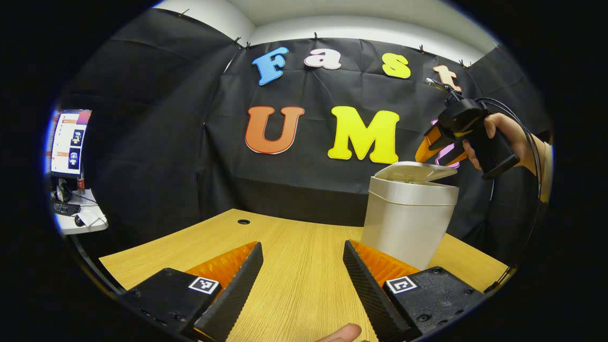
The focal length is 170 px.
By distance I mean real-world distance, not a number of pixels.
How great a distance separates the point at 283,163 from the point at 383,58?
1.005 meters

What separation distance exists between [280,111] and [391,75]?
0.730 m

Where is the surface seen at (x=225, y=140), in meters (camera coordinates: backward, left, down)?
(-0.812, 0.412, -0.181)

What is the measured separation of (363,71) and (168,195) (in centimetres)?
131.2

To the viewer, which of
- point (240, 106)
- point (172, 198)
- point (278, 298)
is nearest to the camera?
point (278, 298)

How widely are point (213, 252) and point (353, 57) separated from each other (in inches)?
51.07

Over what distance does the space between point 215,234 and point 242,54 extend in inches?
48.33

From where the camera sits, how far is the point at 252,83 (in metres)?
0.848

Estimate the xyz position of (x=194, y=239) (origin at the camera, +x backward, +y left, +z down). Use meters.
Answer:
(-0.409, 0.343, 0.239)

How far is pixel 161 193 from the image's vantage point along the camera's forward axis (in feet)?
1.968

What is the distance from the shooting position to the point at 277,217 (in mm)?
785

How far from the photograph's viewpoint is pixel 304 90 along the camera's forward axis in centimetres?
83.3

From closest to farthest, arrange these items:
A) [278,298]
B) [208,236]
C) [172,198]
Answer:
[278,298]
[208,236]
[172,198]

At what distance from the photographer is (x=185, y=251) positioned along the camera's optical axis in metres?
0.331

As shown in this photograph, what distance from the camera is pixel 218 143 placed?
809 mm

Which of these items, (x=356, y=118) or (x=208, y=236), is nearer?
(x=208, y=236)

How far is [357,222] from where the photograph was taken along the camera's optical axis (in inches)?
29.88

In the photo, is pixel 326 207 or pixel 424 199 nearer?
pixel 424 199

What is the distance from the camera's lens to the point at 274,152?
80.8cm

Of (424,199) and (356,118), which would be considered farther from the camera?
(356,118)

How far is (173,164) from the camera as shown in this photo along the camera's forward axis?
2.177 ft

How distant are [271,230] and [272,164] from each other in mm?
353

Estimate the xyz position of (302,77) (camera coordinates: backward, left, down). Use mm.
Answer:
(-840, 9, -610)
